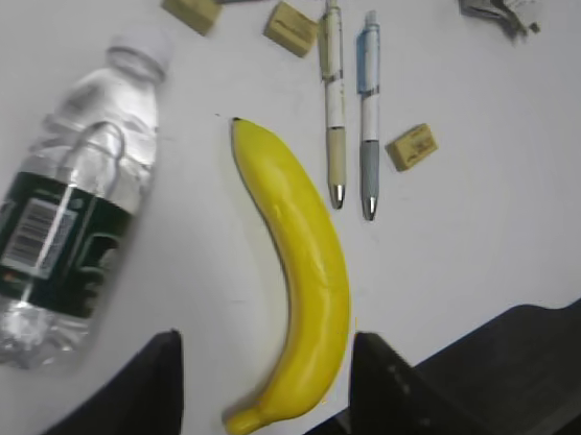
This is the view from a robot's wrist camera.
gripper-frame offset to the tan rectangular eraser @ (288,28) in mm? Roughly is fine. Answer in a sentence.
The end effector reaches the tan rectangular eraser @ (288,28) with its fingertips after moving 17 millimetres right, 78 millimetres up and 246 millimetres forward.
hmm, the bottle @ (26,301)... left of my hand or right? Tell me briefly.
The bottle @ (26,301) is positioned to the gripper's left.
How far to go forward till I'm level with the silver pen @ (370,37) in mm? Roughly is fine. Answer in a sentence.
In the gripper's forward direction, the gap from the tips to the silver pen @ (370,37) measures 276 millimetres.
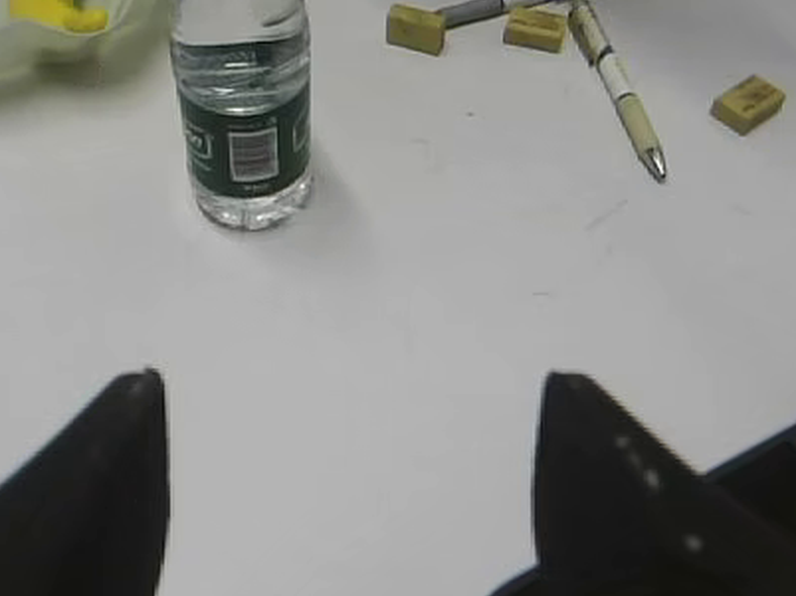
hmm, the tan rectangular eraser @ (751,101)... left of my hand or right? Answer in a sentence.
The tan rectangular eraser @ (751,101) is positioned to the gripper's right.
How far to go forward till I'm level with the dark green label @ (244,157) in mm? Roughly is fine. Answer in a sentence.
In the gripper's forward direction, the gap from the tips to the dark green label @ (244,157) measures 293 millimetres.
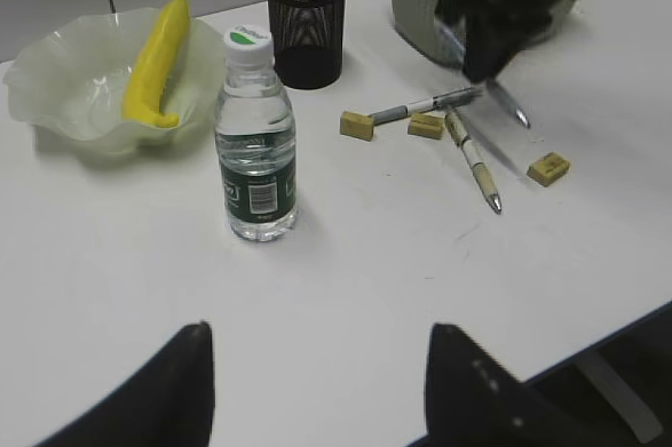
hmm, the tan rectangular eraser @ (357,125)... left of my hand or right? Answer in a sentence.
The tan rectangular eraser @ (357,125) is positioned to the gripper's right.
How far to go forward till I'm level with the dark green label @ (258,199) in mm? Roughly is fine. Answer in a sentence.
In the gripper's forward direction, the gap from the tips to the dark green label @ (258,199) measures 293 millimetres.
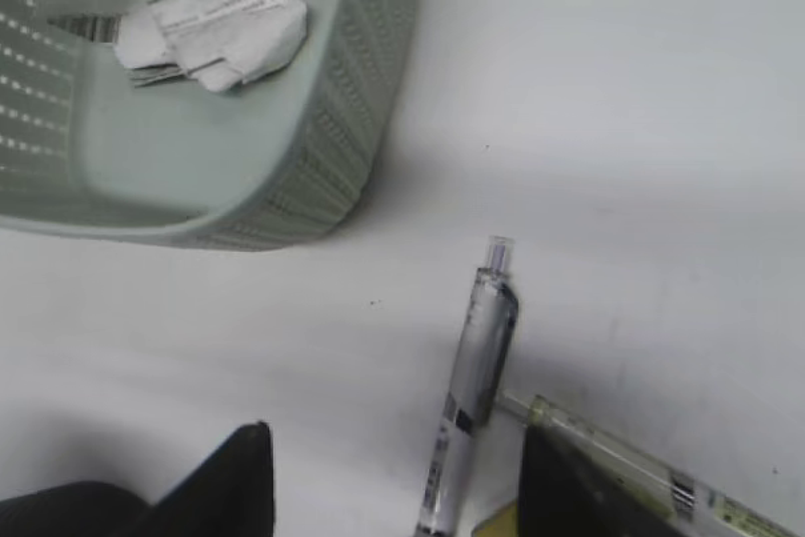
hmm, the silver pen @ (495,307)... left of my hand or right? Tell me briefly.
The silver pen @ (495,307) is positioned to the gripper's right.
How far to go forward till I'm level with the silver pen @ (495,307) in mm? Roughly is fine. Answer in a sentence.
In the gripper's forward direction, the gap from the tips to the silver pen @ (495,307) measures 95 millimetres.
